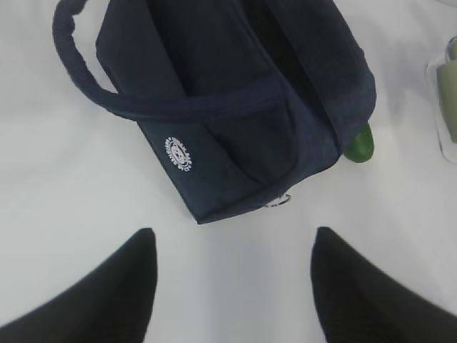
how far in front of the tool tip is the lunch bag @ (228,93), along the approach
Projected onto the approach axis, the distance from the fingertips to the lunch bag @ (228,93) comes to 9.4cm.

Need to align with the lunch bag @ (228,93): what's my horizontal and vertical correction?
Lining up the fingers on the lunch bag @ (228,93) means moving them 0.3cm left and 4.1cm up.

